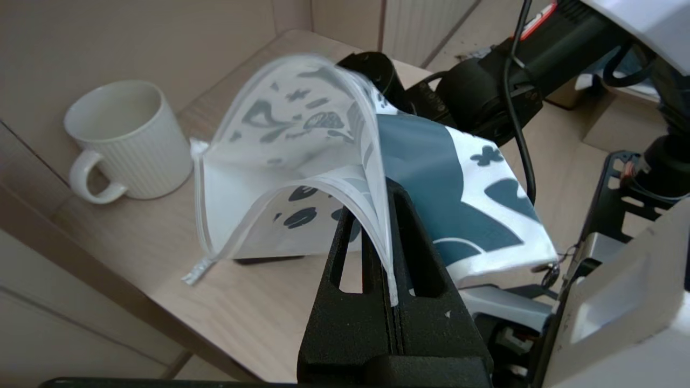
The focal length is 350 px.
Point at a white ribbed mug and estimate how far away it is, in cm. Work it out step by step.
Location: (121, 122)
Edges: (121, 81), (133, 197)
Span in pixels = √((133 − 121)² + (197 − 81)²) = 117 px
Real span ≈ 13.0 cm
Distance from the camera = focal length × real span / span in pixels = 350 × 13.0 / 117 = 38.9 cm
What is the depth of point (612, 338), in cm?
32.9
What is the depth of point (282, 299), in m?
0.329
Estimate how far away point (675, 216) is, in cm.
32.1
